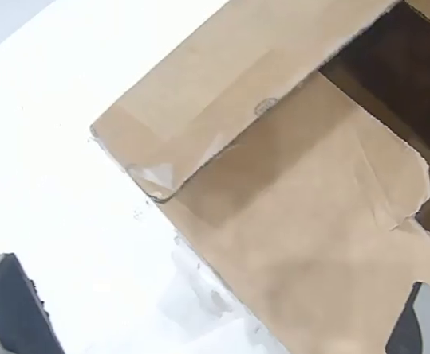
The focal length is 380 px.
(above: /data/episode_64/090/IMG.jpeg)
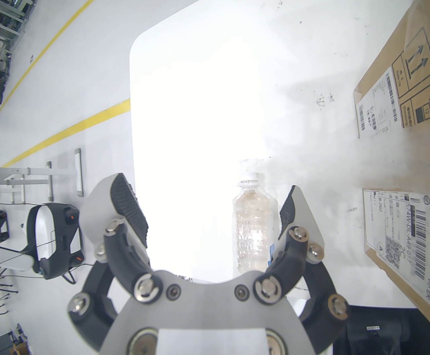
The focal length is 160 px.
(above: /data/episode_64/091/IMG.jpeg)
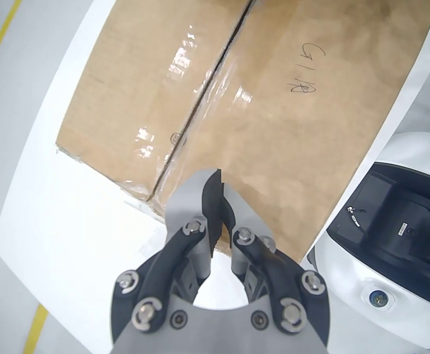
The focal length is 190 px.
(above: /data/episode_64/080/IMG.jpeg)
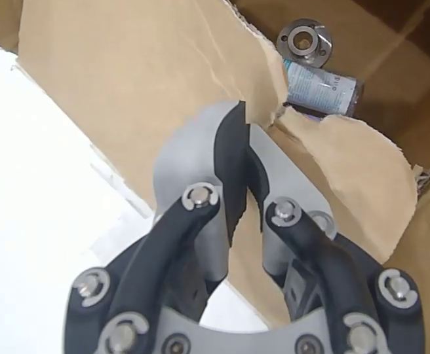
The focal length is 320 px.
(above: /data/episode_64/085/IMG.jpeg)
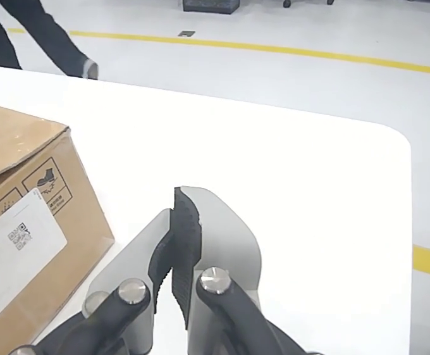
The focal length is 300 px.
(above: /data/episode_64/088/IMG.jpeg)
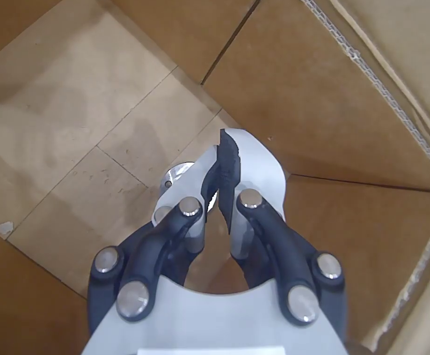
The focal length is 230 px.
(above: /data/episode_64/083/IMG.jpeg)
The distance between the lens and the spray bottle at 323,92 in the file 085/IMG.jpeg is 26 cm.
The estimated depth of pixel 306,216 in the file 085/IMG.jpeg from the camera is 9 cm.
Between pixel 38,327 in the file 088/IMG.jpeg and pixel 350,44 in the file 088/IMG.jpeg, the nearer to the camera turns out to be pixel 38,327 in the file 088/IMG.jpeg.
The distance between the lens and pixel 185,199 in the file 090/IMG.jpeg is 21 cm.
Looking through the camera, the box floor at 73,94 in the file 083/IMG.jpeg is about 20 cm away.
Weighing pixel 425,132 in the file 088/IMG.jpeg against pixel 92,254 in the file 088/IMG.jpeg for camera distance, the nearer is pixel 92,254 in the file 088/IMG.jpeg.
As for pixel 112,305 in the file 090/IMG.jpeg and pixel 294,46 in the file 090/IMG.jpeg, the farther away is pixel 112,305 in the file 090/IMG.jpeg.
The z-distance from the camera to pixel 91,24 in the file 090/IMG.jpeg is 48 cm.
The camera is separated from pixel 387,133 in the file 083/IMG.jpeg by 11 cm.
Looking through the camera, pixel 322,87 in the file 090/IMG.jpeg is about 23 cm away.
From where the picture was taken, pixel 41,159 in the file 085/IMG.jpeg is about 40 cm away.
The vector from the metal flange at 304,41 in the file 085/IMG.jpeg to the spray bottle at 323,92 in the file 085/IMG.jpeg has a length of 7 cm.
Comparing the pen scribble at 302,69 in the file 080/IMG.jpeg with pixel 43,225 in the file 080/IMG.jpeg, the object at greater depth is pixel 43,225 in the file 080/IMG.jpeg.
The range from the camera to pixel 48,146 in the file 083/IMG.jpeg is 20 cm.
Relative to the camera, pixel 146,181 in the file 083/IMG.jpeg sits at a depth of 22 cm.
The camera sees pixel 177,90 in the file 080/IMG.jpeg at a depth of 15 cm.
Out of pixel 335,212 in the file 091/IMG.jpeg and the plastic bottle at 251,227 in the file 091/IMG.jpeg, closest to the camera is pixel 335,212 in the file 091/IMG.jpeg.
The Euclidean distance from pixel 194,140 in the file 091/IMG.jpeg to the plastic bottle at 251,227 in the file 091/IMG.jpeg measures 20 cm.
